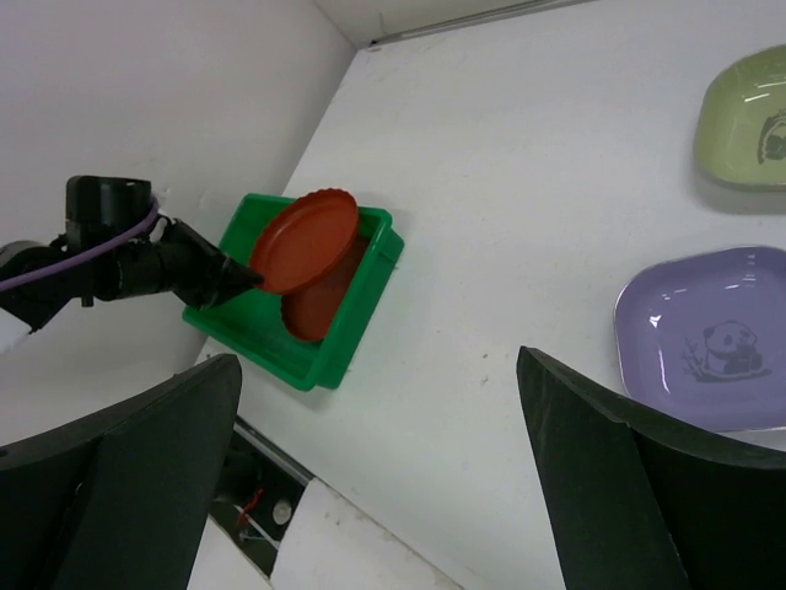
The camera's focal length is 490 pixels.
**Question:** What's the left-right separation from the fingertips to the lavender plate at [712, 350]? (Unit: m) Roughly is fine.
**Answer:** right 0.26

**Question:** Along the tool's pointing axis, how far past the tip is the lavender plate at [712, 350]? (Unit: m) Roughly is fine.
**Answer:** 0.13

